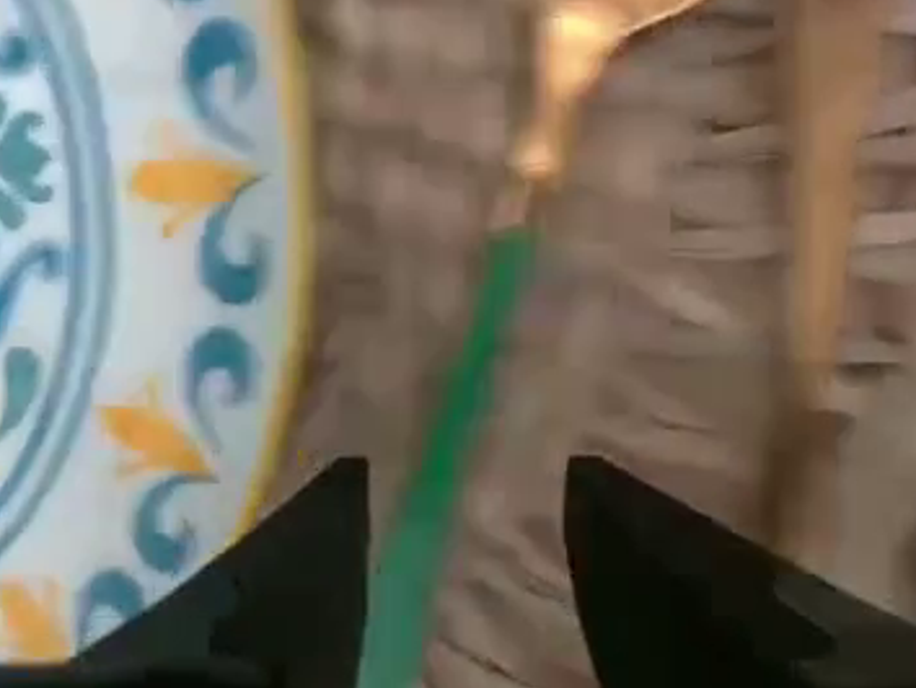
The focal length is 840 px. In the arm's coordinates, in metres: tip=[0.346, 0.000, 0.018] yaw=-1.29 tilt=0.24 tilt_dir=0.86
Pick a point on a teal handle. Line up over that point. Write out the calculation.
Teal handle: pixel (412, 557)
Spot straight below the gripper: (476, 436)
Gap right in the picture ≈ -0.010 m
Gap up in the picture ≈ -0.021 m
Picture right, in the arm's axes = (cos(yaw), sin(yaw)) = (cos(-1.29), sin(-1.29)) = (0.277, -0.961)
Picture up, in the arm's axes = (-sin(yaw), cos(yaw)) = (0.961, 0.277)
Move = gap right × picture right + gap up × picture up = -0.010 × (0.277, -0.961) + (-0.021) × (0.961, 0.277) = (-0.023, 0.004) m
Goal = tip + move = (0.346, 0.000) + (-0.023, 0.004) = (0.323, 0.004) m
Length of the move = √((-0.023)² + 0.004²) = 0.023 m
Lined up to begin with (within 0.02 m)? 0.023 ≥ 0.02, so no
